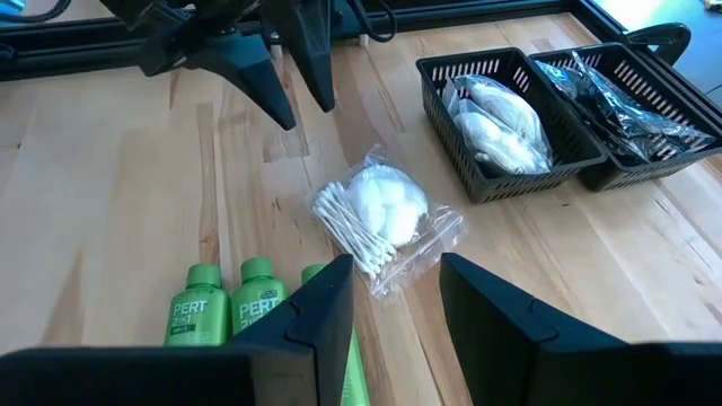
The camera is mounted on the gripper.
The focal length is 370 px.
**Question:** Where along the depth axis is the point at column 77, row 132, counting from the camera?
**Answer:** Depth: 35 cm.

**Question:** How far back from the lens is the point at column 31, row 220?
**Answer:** It's 30 cm away.

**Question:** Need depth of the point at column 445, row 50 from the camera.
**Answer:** Estimated at 45 cm.

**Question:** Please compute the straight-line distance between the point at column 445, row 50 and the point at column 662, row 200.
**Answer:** It's about 28 cm.

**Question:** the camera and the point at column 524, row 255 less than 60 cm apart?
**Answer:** Yep.

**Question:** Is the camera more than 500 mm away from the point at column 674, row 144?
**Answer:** Nope.

